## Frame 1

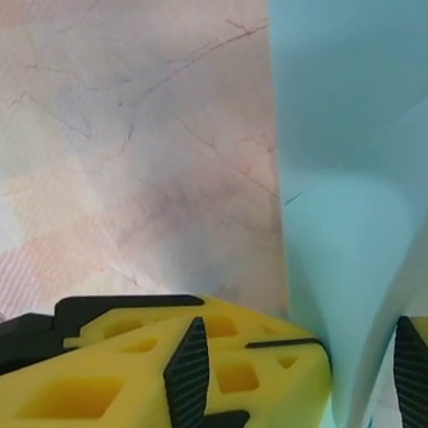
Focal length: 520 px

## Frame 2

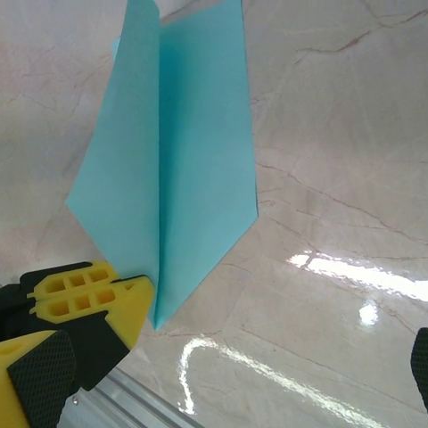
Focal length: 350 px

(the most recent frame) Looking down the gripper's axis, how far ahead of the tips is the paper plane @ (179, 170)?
~123 mm
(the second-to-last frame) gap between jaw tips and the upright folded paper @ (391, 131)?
~43 mm
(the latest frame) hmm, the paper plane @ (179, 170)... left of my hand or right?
left
